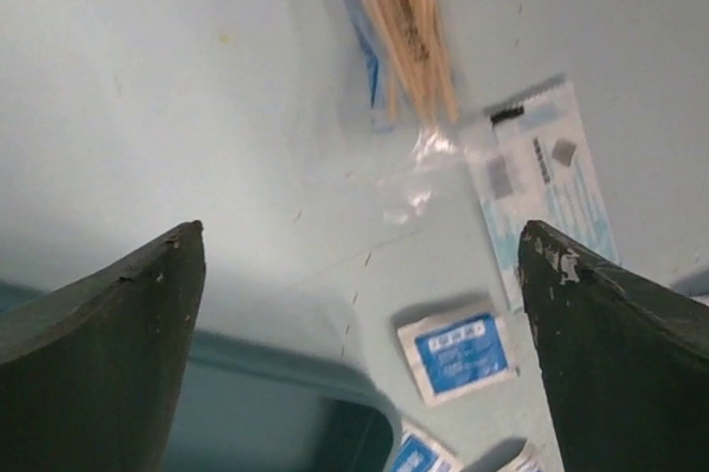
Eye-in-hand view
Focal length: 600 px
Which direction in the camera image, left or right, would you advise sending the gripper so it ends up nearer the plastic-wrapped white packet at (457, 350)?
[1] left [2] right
2
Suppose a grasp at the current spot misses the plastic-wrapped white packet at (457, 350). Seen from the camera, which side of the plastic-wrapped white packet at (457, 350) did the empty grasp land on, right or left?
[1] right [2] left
2
